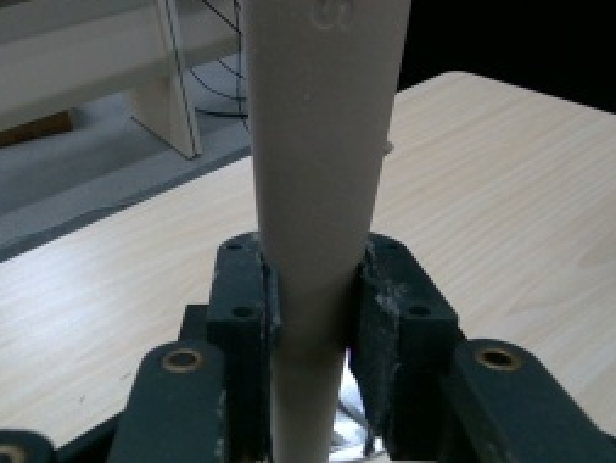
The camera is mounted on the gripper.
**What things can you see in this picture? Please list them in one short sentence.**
I can see a dark gripper, a long pale object between its jaws, a light wood-grain tabletop, a shiny item partly hidden below, some dark cables and pale furniture in the background.

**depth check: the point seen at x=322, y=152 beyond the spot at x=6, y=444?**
Yes.

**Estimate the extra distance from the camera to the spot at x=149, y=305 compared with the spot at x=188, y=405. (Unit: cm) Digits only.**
37.7

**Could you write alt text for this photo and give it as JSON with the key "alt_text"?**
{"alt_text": "A dark two-jawed gripper holds a long, pale object upright above a light wood-grain table."}

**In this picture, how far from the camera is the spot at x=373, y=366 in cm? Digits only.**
9.0

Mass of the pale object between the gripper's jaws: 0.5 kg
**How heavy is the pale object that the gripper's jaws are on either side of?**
Its mass is 0.5 kg.

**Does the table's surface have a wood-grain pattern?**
Yes, the tabletop has a light wood-grain pattern.

